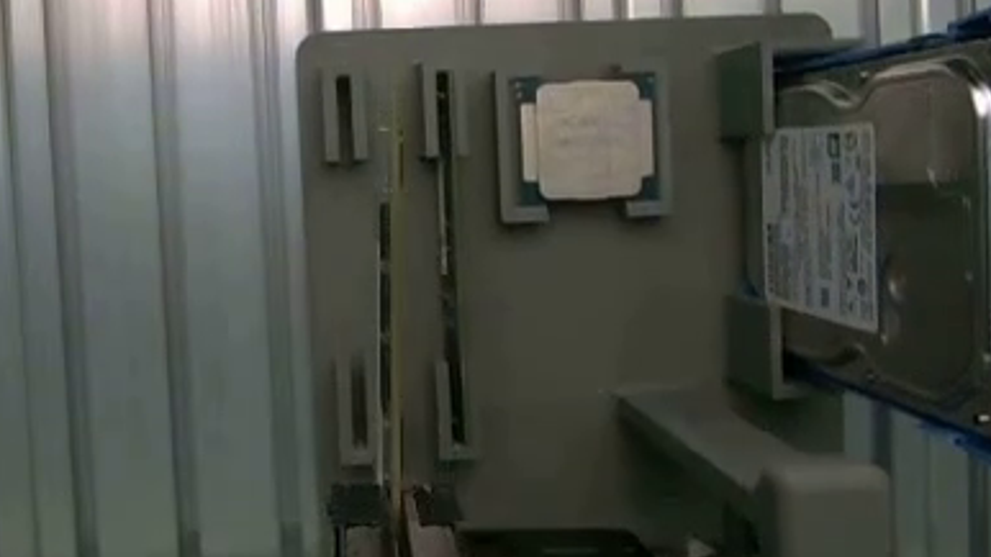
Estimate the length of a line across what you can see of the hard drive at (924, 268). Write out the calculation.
Actual span ≈ 10.2 cm
Edge pixels: (919, 48), (928, 418)
Apparent span = sqrt((928 - 919)^2 + (418 - 48)^2) = 370 px
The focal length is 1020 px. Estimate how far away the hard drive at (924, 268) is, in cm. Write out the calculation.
Distance from the camera = focal length * actual span / apparent span = 1020 * 10.2 / 370 = 28.1 cm
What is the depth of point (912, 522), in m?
0.40
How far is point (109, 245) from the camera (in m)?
0.39
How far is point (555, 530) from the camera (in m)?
0.36
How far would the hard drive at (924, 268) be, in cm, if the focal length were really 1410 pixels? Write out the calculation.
Distance from the camera = focal length * actual span / apparent span = 1410 * 10.2 / 370 = 38.9 cm
